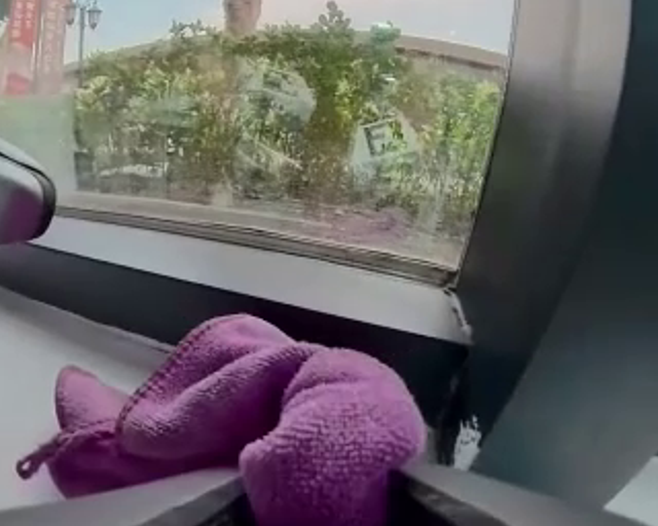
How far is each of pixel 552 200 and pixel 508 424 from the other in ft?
0.226

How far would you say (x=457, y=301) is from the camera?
0.163 metres

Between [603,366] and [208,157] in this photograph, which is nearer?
[603,366]

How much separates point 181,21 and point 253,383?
0.275 metres

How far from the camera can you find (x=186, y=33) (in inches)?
8.18

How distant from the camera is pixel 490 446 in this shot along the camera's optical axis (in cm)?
8.4

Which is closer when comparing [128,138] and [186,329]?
[186,329]

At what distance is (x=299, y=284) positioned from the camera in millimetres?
164

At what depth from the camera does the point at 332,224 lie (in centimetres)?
22.0

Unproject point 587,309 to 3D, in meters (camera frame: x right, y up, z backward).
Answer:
(0.066, -0.010, -0.065)

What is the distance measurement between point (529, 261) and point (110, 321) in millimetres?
228

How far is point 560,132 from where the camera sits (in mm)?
78

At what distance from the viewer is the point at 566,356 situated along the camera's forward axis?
0.229 feet

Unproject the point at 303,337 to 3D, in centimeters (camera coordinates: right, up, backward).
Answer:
(-1.2, -3.5, -14.3)

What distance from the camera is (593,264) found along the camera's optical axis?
62 mm

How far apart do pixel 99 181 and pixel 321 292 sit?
26.4cm

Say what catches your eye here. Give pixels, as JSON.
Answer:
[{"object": "cloth", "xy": [194, 399]}, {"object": "dark upright post", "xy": [638, 132]}]

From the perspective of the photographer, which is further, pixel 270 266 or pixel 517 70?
pixel 270 266
